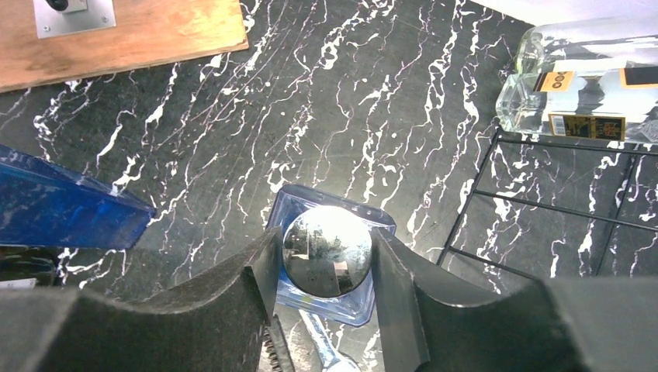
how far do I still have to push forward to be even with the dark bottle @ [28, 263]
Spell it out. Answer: ninety-five millimetres
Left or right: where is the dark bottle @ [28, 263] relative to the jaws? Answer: left
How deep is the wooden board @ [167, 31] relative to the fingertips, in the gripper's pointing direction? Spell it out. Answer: three hundred eighty-four millimetres
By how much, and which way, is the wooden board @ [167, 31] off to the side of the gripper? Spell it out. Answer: two hundred ten millimetres left
